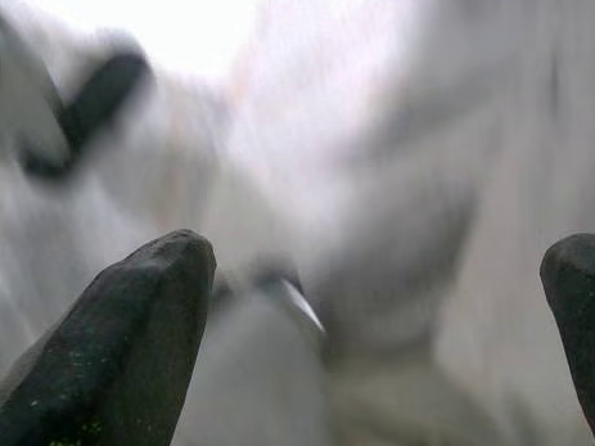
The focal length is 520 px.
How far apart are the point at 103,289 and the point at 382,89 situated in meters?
0.582

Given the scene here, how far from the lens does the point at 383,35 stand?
0.610m

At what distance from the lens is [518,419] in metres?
0.650

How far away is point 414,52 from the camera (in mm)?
610

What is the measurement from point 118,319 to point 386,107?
0.584 metres

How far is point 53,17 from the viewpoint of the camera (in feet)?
2.050

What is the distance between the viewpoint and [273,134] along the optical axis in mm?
626

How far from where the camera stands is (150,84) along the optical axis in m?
0.628

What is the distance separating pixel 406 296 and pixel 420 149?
0.589 feet

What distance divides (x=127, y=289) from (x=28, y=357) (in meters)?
0.014

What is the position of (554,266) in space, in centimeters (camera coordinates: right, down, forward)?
(4.8, 0.8, 9.5)

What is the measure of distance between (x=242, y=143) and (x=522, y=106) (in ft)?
1.113

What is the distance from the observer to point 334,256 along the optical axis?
2.081 ft

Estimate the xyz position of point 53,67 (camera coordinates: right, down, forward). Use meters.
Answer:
(-0.285, -0.182, 0.630)

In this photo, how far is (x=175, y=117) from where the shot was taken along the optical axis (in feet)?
2.066

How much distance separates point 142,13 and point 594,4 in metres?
0.535

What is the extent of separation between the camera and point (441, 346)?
2.103 feet

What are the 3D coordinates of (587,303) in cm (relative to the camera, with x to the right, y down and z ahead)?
(4.7, 1.3, 8.1)
